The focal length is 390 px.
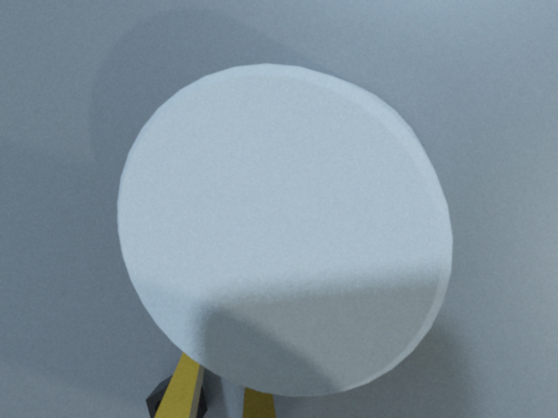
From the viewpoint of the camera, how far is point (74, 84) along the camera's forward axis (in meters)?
0.090

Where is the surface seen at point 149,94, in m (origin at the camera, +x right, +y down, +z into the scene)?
(-0.028, -0.025, 0.085)

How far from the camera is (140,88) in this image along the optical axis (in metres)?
0.086

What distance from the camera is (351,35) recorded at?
0.233 feet

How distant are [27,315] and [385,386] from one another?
0.331 feet

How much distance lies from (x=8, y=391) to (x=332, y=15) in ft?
0.477

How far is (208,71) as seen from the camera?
0.263ft

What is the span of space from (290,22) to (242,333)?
0.056 m

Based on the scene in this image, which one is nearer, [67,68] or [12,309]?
[67,68]

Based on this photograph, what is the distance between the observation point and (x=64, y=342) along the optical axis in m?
0.113

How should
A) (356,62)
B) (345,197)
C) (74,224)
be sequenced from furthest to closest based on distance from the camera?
1. (74,224)
2. (356,62)
3. (345,197)

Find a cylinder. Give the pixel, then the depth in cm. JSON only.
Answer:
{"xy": [285, 229], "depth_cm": 5.5}

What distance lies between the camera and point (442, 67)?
68 mm

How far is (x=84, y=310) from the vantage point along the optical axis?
4.23 inches

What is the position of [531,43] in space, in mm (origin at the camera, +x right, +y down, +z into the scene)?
(41, -27, 64)

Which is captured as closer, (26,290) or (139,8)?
(139,8)

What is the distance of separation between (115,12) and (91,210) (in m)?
0.046

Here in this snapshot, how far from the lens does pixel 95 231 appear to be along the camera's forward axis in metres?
0.099
